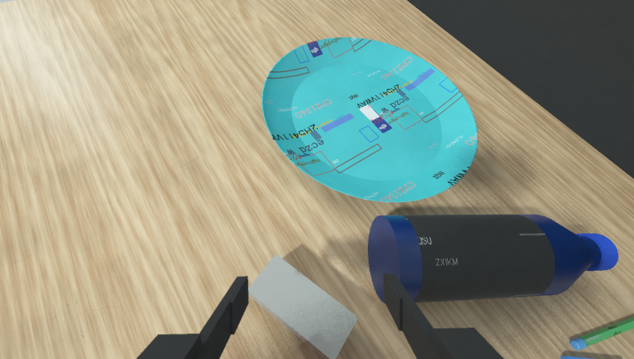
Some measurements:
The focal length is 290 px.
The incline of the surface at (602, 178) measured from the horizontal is 0°.
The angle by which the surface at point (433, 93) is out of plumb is 66°.
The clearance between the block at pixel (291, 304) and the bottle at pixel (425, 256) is 2 centimetres.
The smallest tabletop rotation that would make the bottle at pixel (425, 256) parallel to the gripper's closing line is 3°.
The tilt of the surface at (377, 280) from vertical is 0°.
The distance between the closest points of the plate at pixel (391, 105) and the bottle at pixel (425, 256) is 2 centimetres.
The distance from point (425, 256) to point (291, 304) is 9 centimetres.
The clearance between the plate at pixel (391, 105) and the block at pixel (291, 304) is 7 centimetres.
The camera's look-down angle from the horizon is 58°.
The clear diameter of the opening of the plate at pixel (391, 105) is 23 centimetres.
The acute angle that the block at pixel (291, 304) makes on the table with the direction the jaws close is 36°.
